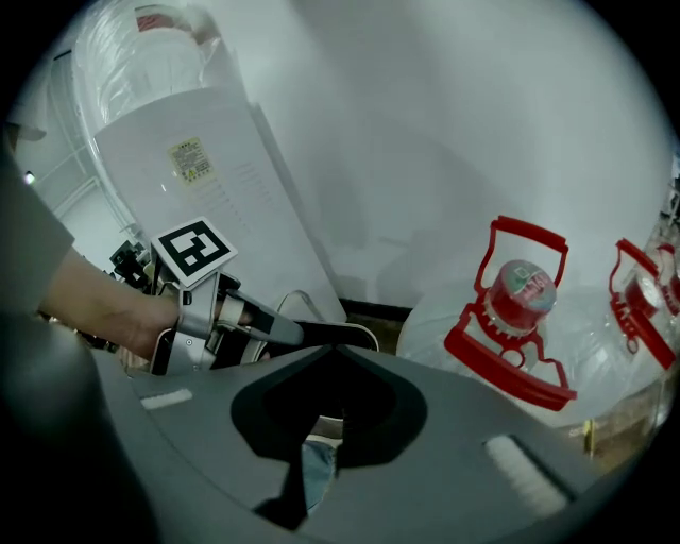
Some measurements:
how far away is the spot at (228, 189) from the camera in this shot
Roughly is fine. Tell me briefly.
Answer: About 22 cm.
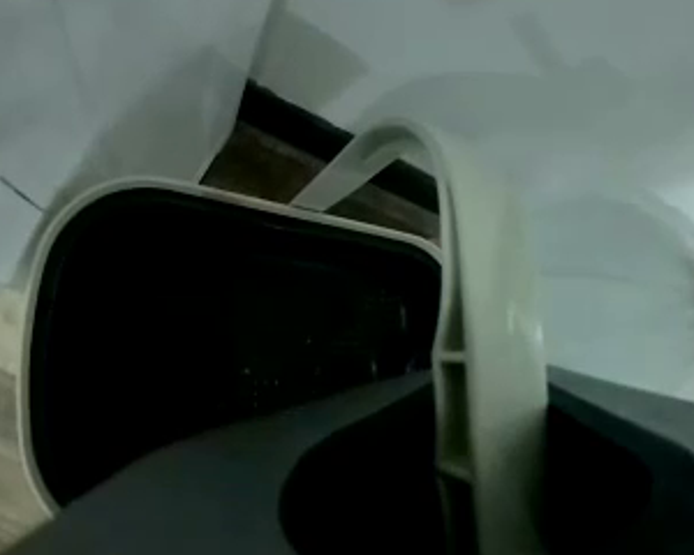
how far away is the spot at (604, 31) from the camera in this shot
Roughly is fine. Tell me briefly.
Answer: About 17 cm.
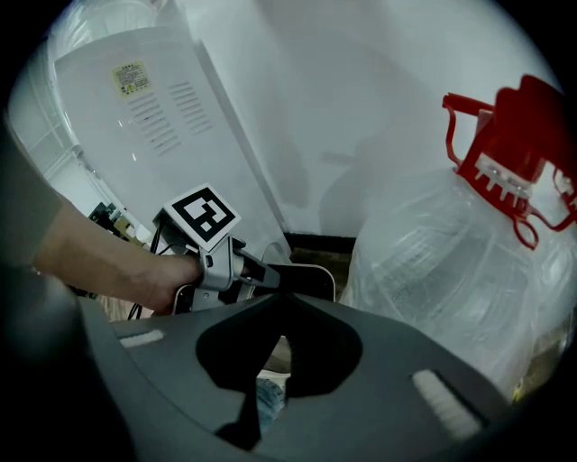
how far away is the spot at (288, 192) from the camera in this shot
Roughly is fine. Tell me briefly.
Answer: About 39 cm.
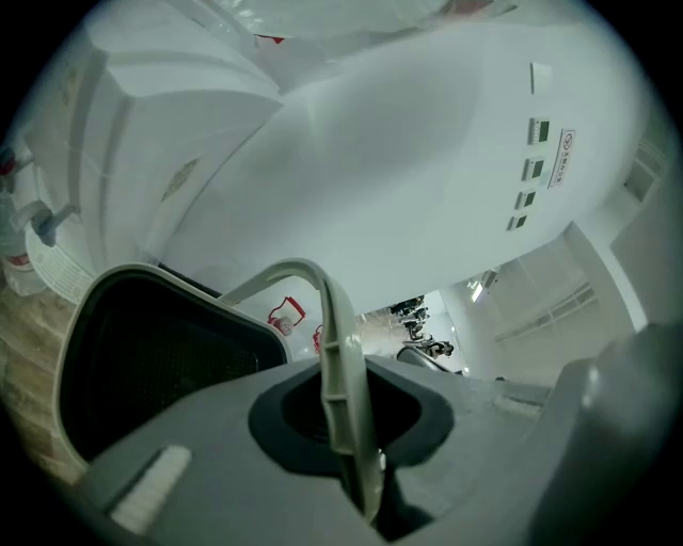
how far away is the handle at (335, 353) from the camera in this shot
Roughly is fine. Tell me briefly.
Answer: About 9 cm.
